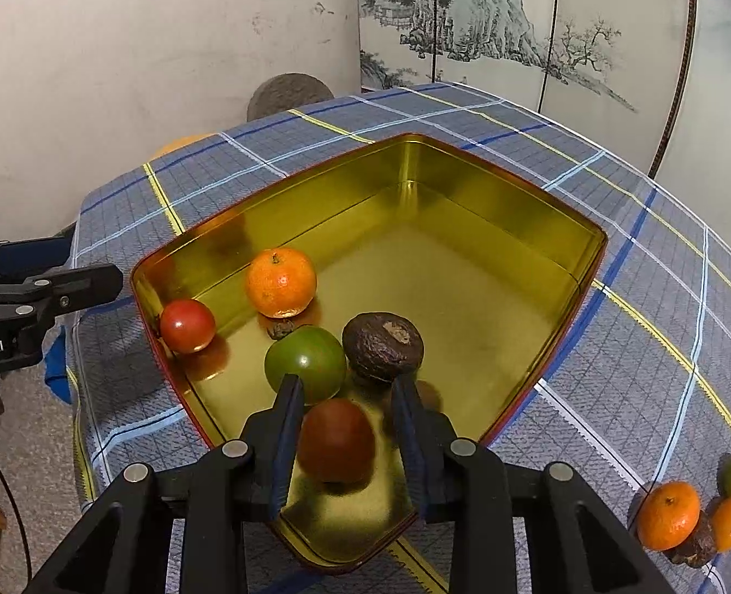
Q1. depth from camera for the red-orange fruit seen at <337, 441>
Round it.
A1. Roughly 5 in

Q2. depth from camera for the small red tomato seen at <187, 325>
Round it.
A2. Roughly 6 in

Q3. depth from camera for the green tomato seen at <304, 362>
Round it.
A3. Roughly 5 in

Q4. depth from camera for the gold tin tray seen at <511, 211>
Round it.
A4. Roughly 9 in

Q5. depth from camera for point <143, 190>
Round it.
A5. Roughly 12 in

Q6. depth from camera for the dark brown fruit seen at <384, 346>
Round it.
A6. Roughly 6 in

